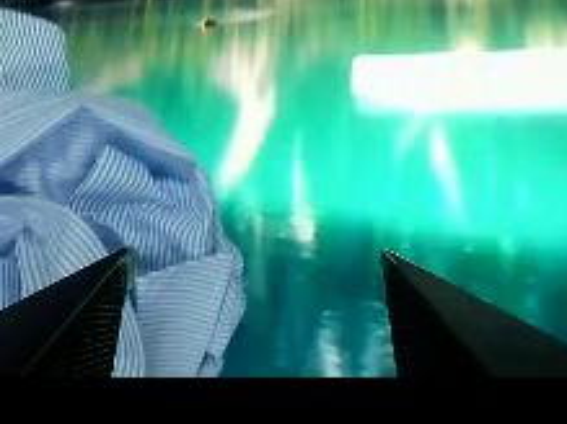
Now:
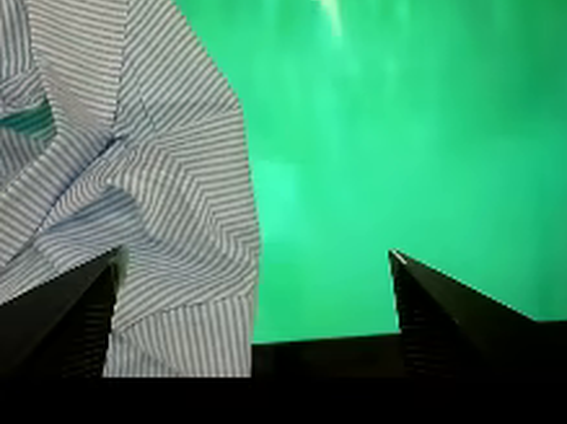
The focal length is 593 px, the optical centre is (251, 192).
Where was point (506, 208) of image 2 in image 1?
out of view
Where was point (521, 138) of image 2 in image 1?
out of view
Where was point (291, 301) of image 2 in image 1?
out of view
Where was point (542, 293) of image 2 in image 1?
out of view
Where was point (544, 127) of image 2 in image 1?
out of view
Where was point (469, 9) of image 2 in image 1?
out of view
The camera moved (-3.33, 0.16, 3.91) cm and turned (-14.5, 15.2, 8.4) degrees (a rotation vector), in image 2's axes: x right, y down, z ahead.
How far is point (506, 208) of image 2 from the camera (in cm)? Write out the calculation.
Same point in image 1: out of view, so can't triangulate
Depth ≈ 37.2 cm
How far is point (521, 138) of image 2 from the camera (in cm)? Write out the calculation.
Same point in image 1: out of view, so can't triangulate
Depth ≈ 36.9 cm
